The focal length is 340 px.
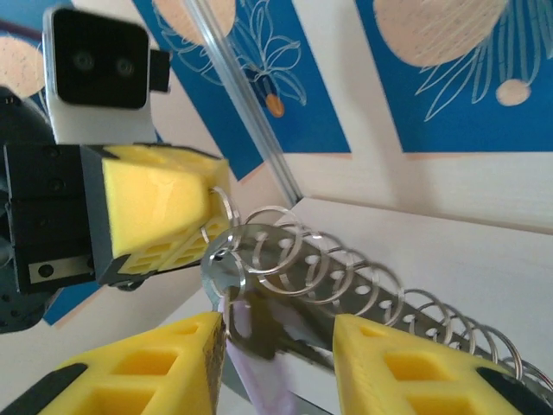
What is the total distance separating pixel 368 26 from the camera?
1.705 ft

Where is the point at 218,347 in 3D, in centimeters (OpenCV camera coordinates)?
(-1.4, 3.6, 8.6)

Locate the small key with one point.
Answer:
[259,354]

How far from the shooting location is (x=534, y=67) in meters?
0.400

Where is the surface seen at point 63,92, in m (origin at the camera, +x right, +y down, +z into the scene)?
(-0.098, -0.054, 0.156)

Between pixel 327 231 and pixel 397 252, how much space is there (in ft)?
0.617

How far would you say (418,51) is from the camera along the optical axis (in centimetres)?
48.9

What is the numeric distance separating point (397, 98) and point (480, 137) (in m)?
0.141

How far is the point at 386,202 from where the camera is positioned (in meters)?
0.738

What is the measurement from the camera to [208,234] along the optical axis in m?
0.123

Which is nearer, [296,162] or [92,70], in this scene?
[92,70]

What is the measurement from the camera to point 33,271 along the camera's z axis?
0.149 m

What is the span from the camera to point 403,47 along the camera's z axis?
50.1 centimetres

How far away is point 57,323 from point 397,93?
0.787 metres

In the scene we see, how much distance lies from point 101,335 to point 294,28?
75.4 cm

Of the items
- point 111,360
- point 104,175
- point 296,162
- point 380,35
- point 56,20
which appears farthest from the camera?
point 296,162

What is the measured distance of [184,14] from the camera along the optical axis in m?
0.766

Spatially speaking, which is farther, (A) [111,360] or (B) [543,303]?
(B) [543,303]
